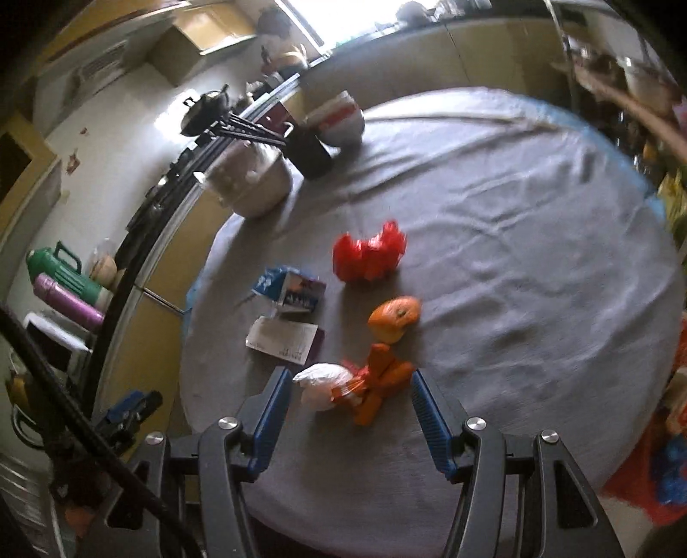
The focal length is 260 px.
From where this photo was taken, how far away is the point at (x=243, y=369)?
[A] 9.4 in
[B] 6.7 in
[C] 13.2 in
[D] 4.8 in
C
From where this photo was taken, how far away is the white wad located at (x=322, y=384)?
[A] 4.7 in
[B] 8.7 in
B
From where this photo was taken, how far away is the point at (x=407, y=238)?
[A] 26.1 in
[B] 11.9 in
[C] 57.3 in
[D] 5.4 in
B
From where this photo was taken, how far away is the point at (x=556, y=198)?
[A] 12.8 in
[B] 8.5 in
B
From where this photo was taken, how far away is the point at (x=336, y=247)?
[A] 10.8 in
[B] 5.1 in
A
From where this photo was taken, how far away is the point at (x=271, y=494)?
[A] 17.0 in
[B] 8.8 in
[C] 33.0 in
B
